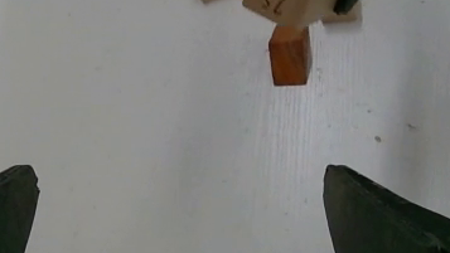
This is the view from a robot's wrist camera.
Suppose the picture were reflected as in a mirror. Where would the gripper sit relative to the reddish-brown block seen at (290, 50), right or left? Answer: Right.
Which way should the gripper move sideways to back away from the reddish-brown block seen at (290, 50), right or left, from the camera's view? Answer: Left.
